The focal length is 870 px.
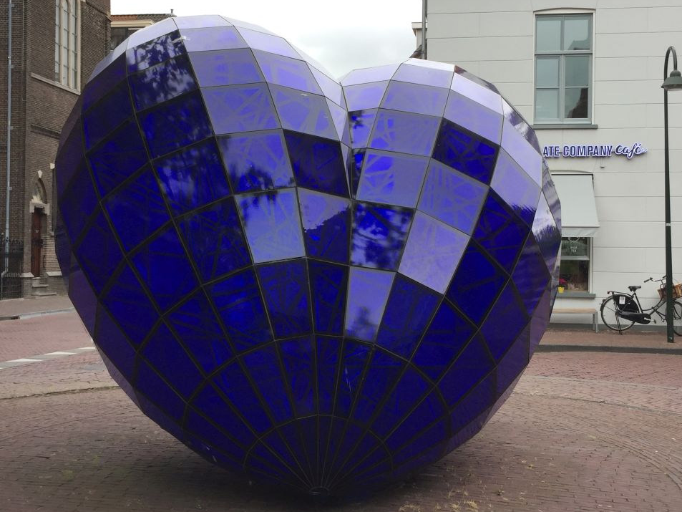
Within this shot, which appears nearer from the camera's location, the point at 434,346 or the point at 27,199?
the point at 434,346

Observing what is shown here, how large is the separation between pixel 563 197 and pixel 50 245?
22771mm

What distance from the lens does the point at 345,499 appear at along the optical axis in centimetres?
569

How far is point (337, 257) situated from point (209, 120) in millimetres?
1164

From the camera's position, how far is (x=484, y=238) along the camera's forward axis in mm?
5521

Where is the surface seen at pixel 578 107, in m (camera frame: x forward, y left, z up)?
(21.72, -5.95, 3.71)

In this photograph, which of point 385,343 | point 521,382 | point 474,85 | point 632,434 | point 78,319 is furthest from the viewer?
point 78,319

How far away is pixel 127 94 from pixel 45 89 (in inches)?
1235

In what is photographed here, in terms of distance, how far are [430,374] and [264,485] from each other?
1.35 metres

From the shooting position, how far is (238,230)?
5099 millimetres

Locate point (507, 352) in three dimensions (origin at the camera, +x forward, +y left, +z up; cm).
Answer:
(578, -111, -64)

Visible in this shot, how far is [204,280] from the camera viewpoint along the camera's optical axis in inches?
201

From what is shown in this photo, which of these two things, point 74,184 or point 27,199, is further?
point 27,199

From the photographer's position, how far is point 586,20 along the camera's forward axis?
71.0 ft

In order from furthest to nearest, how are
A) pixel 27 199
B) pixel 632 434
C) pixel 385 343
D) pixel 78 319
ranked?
pixel 27 199
pixel 78 319
pixel 632 434
pixel 385 343

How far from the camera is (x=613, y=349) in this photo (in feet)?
56.8

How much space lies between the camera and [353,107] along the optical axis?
19.0 feet

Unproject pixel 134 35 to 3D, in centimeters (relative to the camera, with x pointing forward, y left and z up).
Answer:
(599, 143, 153)

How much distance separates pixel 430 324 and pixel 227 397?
1299 mm

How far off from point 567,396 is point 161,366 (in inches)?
289

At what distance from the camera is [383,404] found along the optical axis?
5175 millimetres

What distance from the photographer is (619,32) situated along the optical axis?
21382 mm
